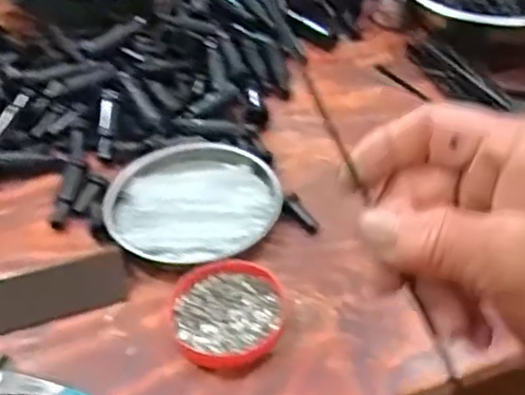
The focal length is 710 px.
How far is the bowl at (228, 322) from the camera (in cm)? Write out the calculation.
Opposite edges: (171, 313), (284, 313)
Actual span: about 7.8 cm
Span in pixels = 284 - 171 = 113 px
Distance = focal length * actual span / span in pixels = 710 * 7.8 / 113 = 49.0 cm
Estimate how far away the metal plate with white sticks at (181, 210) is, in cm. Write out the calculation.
Opposite edges: (102, 202), (282, 202)
Actual span: about 14.6 cm
Span in pixels = 282 - 102 = 180 px
Distance = focal length * actual span / span in pixels = 710 * 14.6 / 180 = 57.6 cm
